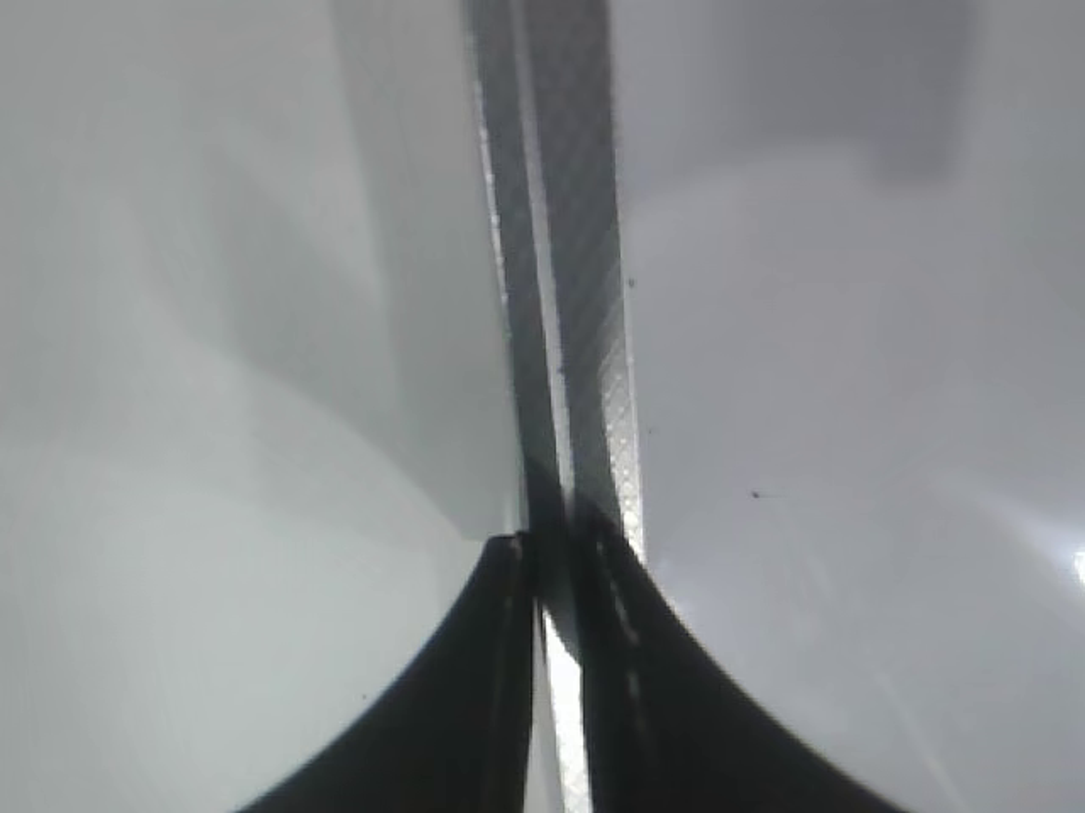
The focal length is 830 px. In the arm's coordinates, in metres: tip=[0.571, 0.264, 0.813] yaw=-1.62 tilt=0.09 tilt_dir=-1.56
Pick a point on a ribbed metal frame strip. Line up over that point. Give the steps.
Ribbed metal frame strip: pixel (577, 305)
Spot straight below the gripper: (547, 527)
Gap right in the image: about 0.004 m
Gap up in the image: about 0.039 m
Image right, in the arm's axes = (cos(yaw), sin(yaw)) = (cos(-1.62), sin(-1.62)) = (-0.049, -0.999)
Image up, in the arm's axes = (-sin(yaw), cos(yaw)) = (0.999, -0.049)
Move = gap right * image right + gap up * image up = 0.004 * (-0.049, -0.999) + 0.039 * (0.999, -0.049) = (0.039, -0.006) m
Goal = tip + move = (0.571, 0.264) + (0.039, -0.006) = (0.610, 0.258) m
Distance to move = sqrt(0.039^2 + (-0.006)^2) = 0.039 m
Lined up already (within 0.02 m)? 0.039 >= 0.02, so no
